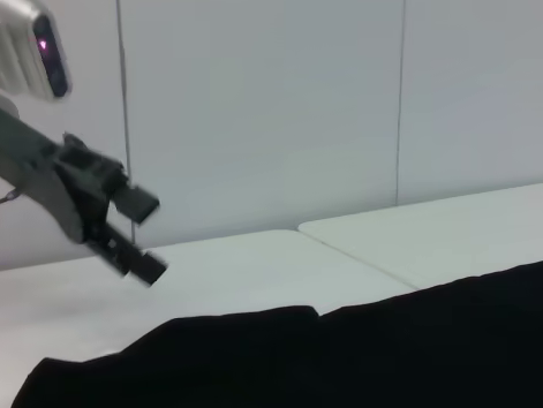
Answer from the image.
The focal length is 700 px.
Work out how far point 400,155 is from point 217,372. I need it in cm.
55.5 cm
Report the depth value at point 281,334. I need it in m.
0.574 m
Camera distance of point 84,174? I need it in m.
0.510 m
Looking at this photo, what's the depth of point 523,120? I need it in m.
1.077 m
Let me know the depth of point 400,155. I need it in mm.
985 mm
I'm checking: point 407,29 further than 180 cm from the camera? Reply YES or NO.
NO
